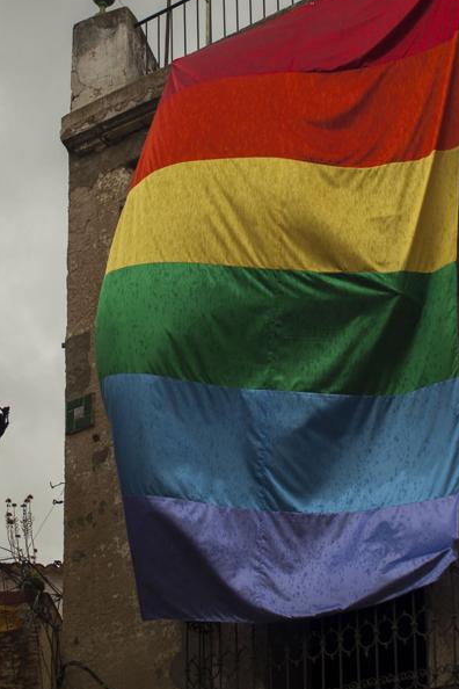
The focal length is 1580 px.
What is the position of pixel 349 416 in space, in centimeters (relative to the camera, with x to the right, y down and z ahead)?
(74, 45, 976)

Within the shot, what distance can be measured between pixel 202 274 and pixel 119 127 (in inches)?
111

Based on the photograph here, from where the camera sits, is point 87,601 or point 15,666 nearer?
point 87,601

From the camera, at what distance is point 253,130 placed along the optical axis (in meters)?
11.0

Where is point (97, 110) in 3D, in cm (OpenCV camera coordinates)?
(-107, -190, 1283)

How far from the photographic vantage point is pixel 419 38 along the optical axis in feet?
35.4

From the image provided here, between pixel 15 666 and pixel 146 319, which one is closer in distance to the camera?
pixel 146 319

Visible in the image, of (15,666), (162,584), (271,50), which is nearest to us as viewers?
(162,584)

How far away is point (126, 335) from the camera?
1027 centimetres

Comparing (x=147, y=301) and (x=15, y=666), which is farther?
(x=15, y=666)

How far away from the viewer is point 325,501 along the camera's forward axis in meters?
9.60

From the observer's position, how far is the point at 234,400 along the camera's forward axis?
9932mm

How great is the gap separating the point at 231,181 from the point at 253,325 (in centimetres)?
115

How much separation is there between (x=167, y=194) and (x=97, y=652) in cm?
316

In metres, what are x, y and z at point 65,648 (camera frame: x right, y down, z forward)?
(-1.13, 2.10, 10.88)

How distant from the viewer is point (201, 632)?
33.4 feet

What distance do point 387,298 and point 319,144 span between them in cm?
139

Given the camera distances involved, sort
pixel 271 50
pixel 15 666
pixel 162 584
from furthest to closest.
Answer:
1. pixel 15 666
2. pixel 271 50
3. pixel 162 584

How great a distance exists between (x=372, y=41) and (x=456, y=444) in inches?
121

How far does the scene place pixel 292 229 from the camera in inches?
406

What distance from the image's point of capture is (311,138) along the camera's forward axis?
10.7 meters

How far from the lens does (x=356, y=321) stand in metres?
9.92

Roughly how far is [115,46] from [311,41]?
8.17 feet
